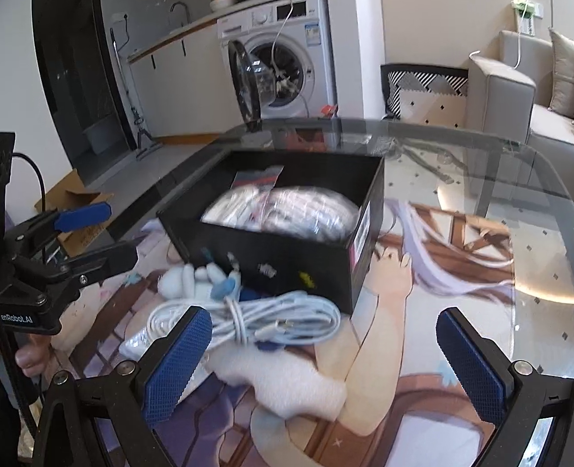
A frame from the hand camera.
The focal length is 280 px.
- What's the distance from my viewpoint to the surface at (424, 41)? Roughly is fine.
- roughly 113 cm
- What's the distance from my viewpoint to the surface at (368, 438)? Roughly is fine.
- roughly 13 cm
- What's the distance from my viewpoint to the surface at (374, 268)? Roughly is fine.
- roughly 23 cm
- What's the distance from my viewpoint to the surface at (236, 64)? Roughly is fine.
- roughly 118 cm
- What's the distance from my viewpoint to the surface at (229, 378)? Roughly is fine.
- roughly 16 cm
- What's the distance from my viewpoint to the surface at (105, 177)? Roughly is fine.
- roughly 193 cm
